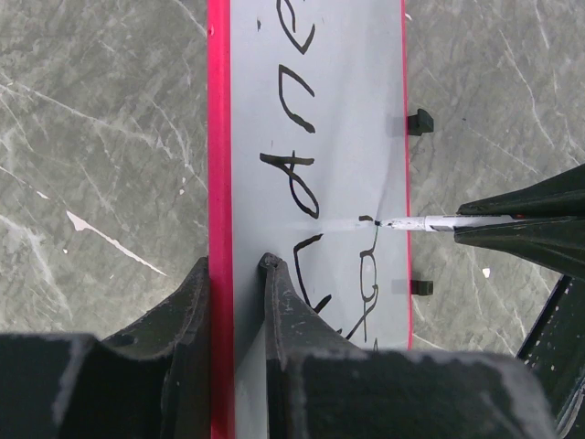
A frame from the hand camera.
straight-line distance the surface at <6, 39> to the surface at <269, 283>: 14.0 inches
the surface at <196, 20>/the surface at <552, 197> closer to camera: The surface at <552, 197>
measured distance the surface at <441, 166> to the surface at <221, 274>: 13.1 inches
depth reading for the surface at <441, 166>: 15.7 inches
the surface at <131, 341> depth: 2.9 inches
depth to the surface at <6, 39>: 12.5 inches
distance from the surface at <196, 20> to the surface at <131, 341>: 13.8 inches
distance camera to the surface at <269, 283>: 4.6 inches
